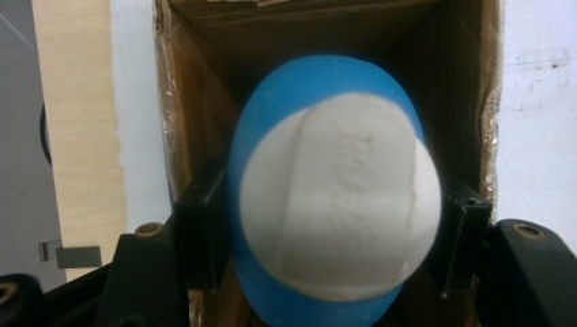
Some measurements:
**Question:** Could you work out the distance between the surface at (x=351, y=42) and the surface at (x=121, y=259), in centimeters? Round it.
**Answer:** About 13 cm.

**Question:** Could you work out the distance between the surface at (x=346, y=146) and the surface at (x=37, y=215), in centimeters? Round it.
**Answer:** About 137 cm.

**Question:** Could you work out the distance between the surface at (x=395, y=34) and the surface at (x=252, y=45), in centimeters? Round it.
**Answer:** About 6 cm.

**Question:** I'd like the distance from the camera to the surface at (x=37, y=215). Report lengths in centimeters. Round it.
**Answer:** About 106 cm.

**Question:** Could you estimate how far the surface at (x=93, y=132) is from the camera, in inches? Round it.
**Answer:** About 11 in.

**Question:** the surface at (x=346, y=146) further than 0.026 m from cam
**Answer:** Yes.

